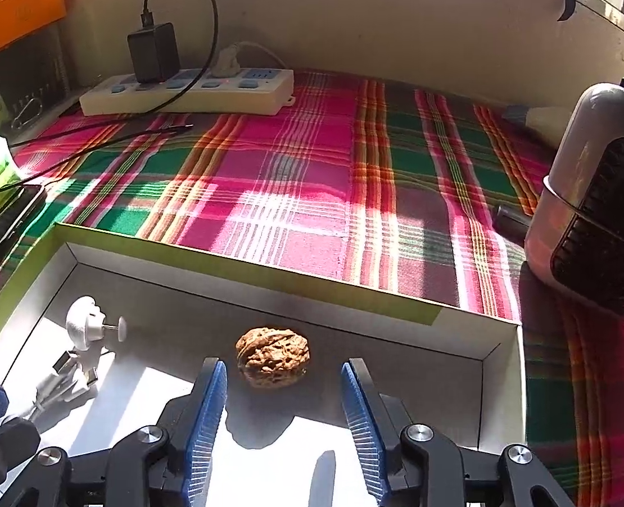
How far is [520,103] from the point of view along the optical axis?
0.366 meters

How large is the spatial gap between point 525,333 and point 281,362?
139 millimetres

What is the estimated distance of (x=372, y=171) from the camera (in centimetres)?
25.3

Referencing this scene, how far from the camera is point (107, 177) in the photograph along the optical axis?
244 mm

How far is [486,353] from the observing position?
14.2 centimetres

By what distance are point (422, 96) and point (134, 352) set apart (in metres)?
0.394

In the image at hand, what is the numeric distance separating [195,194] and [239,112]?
130 millimetres

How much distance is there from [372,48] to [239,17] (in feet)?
0.565

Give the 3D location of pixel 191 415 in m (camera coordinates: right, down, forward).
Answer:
(-0.032, 0.043, 0.081)

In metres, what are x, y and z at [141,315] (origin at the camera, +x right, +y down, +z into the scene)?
(-0.086, 0.030, 0.159)

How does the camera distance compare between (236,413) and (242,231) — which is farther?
(242,231)

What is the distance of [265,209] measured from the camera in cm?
21.6

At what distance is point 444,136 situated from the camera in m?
0.307

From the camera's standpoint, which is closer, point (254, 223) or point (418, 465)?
point (418, 465)

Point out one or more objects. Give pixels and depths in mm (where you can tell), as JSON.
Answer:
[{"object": "small heater", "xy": [620, 202]}, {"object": "brown walnut", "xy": [273, 357], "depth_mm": 126}, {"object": "shallow white box", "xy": [502, 348], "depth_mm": 131}, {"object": "white egg-shaped plug", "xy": [86, 324], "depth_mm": 133}, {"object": "short white USB cable", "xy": [49, 384]}]

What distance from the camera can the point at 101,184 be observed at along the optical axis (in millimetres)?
238

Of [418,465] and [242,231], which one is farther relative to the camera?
[242,231]

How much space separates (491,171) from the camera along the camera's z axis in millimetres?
274
